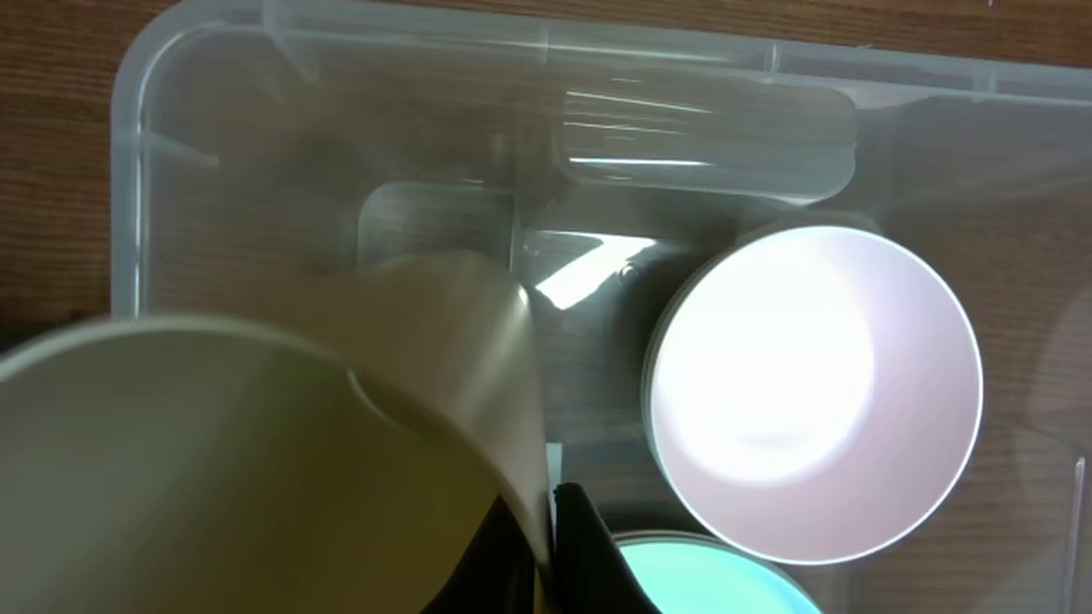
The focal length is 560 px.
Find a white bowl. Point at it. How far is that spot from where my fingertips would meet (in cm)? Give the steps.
Where the fingertips would meet: pixel (542, 505), depth ≈ 9.5 cm
White bowl: pixel (813, 367), depth ≈ 21.4 cm
Ahead = object depth − fingertip depth = 21.4 − 9.5 = 11.9 cm
Right of the fingertips ≈ 10.4 cm
Down from the fingertips ≈ -1.1 cm
Total distance = √(ahead² + right² + down²) = √(11.9² + 10.4² + (-1.1)²) = 15.8 cm
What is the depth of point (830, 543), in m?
0.20
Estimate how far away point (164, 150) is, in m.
0.12
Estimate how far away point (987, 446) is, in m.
0.28
